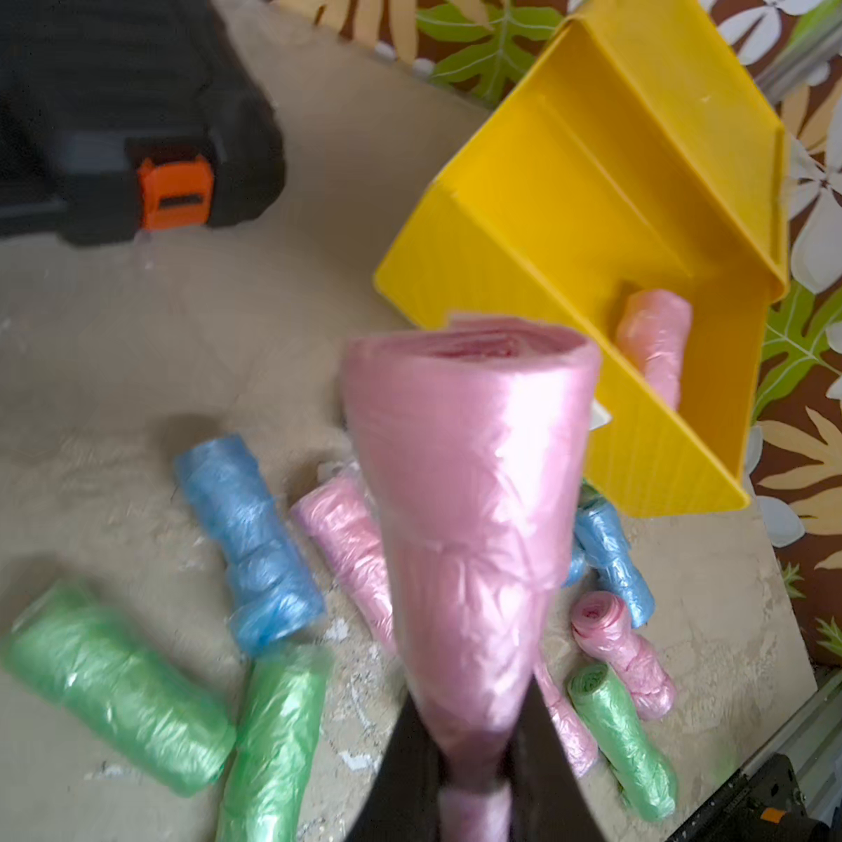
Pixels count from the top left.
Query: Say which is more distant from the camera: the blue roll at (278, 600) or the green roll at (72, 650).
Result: The blue roll.
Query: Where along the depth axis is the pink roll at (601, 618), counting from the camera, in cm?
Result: About 37.6 cm.
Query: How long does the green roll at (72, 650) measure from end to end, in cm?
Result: About 10.7 cm.
